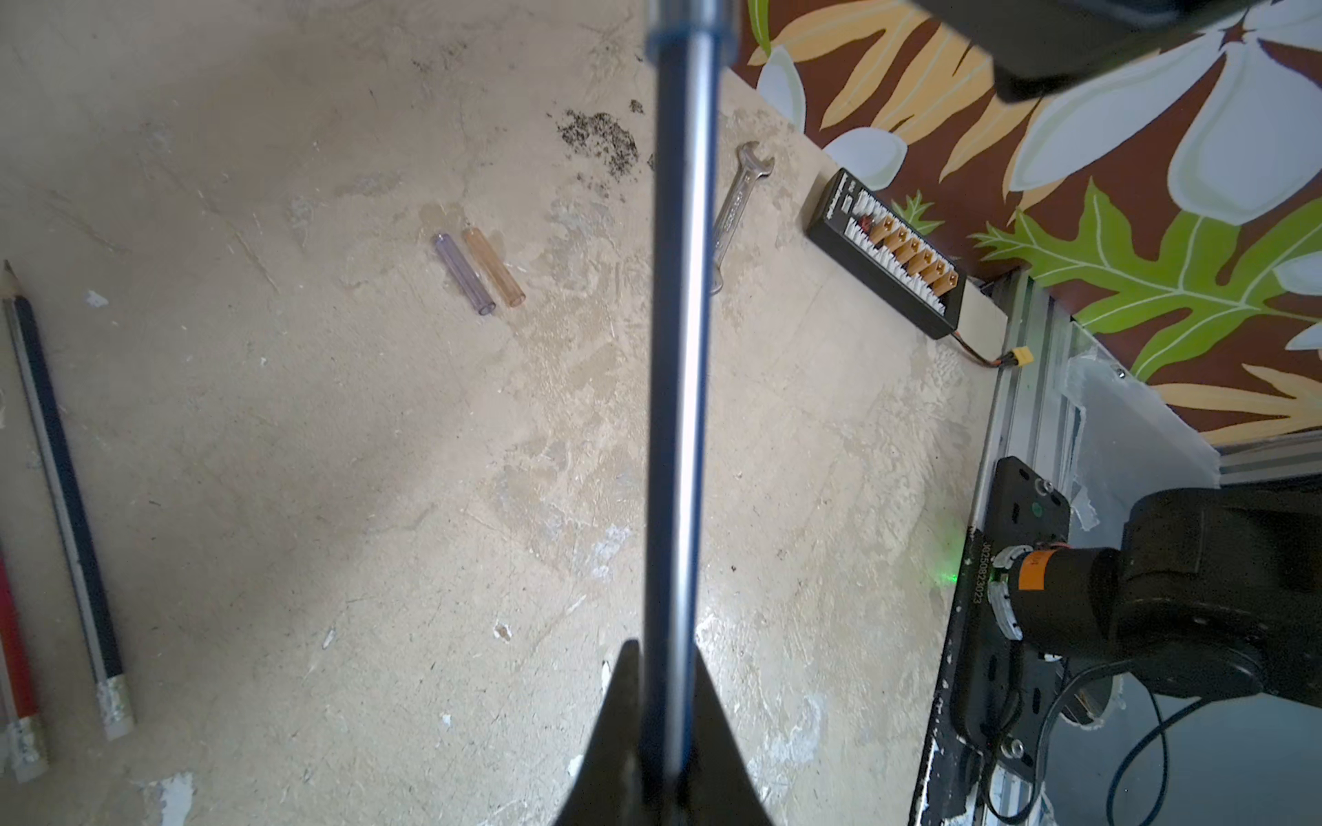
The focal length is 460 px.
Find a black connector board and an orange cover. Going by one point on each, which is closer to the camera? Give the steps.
Black connector board: pixel (887, 257), depth ≈ 37.0 cm
Orange cover: pixel (494, 269), depth ≈ 26.7 cm
Comparison: 26.7 < 37.0
Closer: orange cover
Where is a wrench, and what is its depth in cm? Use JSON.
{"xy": [737, 206], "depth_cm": 35.1}
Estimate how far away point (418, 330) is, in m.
0.25
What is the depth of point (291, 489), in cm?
20.7
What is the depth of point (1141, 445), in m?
0.45
